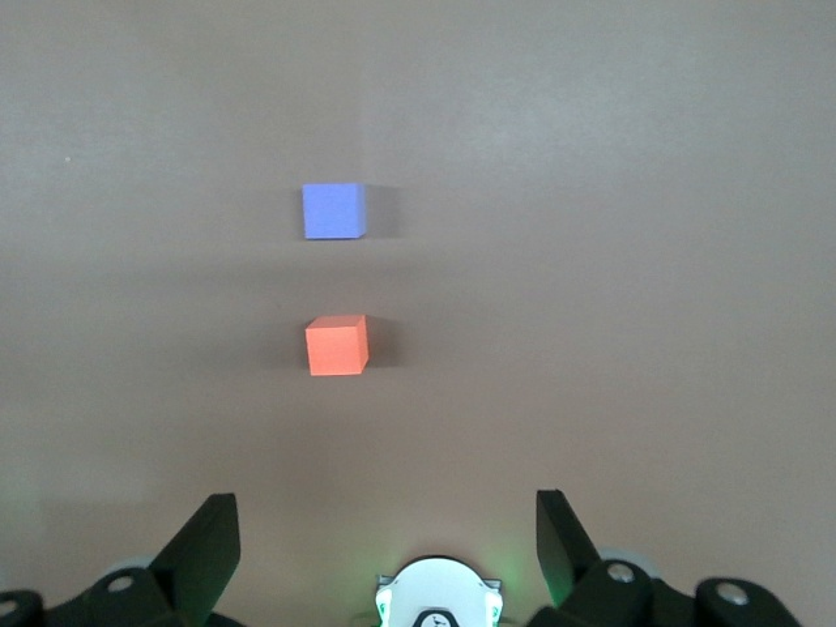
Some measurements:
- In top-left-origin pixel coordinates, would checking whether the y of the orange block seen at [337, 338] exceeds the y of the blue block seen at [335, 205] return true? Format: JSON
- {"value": "yes"}
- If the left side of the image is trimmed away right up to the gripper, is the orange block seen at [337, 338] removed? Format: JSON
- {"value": "yes"}
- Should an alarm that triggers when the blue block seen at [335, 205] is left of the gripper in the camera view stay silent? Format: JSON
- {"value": "no"}
